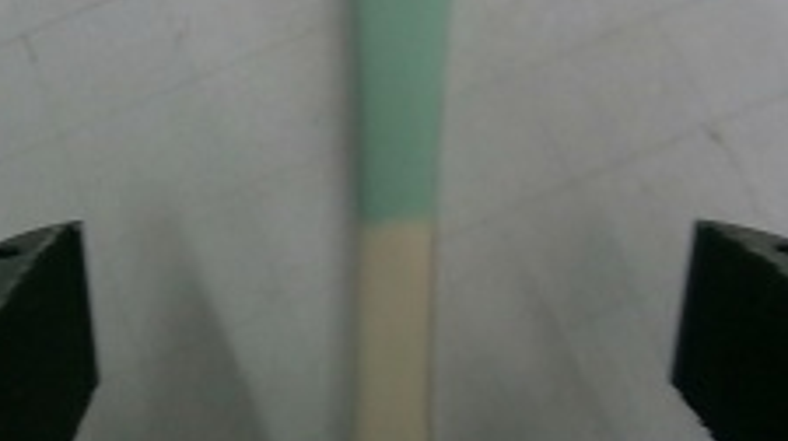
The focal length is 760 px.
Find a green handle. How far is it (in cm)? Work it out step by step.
Location: (394, 183)
Edges: (355, 17), (446, 17)
Size in the image = 446 - 355 = 91 px
Real size ≈ 1.4 cm
Distance = focal length * real size / size in the image = 760 * 1.4 / 91 = 11.7 cm
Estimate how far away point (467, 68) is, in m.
0.12
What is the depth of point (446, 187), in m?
0.12
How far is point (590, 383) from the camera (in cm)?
10.8
